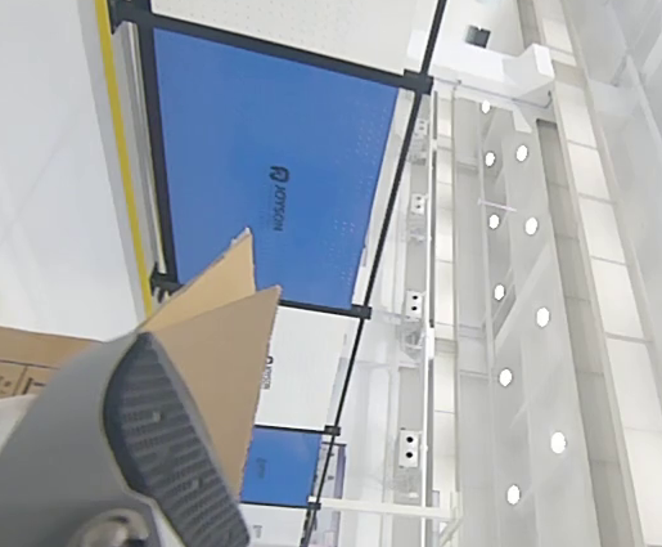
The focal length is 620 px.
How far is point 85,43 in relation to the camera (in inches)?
91.85

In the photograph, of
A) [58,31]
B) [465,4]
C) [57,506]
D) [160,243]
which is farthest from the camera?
[465,4]

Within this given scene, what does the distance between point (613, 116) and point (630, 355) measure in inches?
113.56

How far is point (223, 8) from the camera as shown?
246.4 cm

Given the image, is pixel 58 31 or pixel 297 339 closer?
pixel 58 31

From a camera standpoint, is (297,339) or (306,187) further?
(297,339)

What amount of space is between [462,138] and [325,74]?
684.2 centimetres

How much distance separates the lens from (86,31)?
2.319 metres

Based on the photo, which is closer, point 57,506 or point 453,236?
point 57,506

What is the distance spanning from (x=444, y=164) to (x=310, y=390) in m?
5.620

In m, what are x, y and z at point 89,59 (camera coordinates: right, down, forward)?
(-0.802, -0.715, 2.384)

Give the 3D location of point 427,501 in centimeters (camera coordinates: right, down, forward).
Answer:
(109.2, 266.2, 693.7)

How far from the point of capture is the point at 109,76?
255.5cm

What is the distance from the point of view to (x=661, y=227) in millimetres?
5827

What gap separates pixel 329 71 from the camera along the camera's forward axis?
2.563 m

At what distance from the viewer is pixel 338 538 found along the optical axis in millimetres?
6904

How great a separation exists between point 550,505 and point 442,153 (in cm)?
509.3

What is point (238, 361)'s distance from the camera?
1.020ft

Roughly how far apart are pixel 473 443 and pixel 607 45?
5.085 m

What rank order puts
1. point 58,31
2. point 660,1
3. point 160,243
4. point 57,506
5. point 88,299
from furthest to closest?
1. point 660,1
2. point 160,243
3. point 88,299
4. point 58,31
5. point 57,506

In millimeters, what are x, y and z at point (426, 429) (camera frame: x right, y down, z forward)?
(1136, 1886, 7329)

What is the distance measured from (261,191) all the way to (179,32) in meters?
0.728

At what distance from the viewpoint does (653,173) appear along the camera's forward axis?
6.015 meters
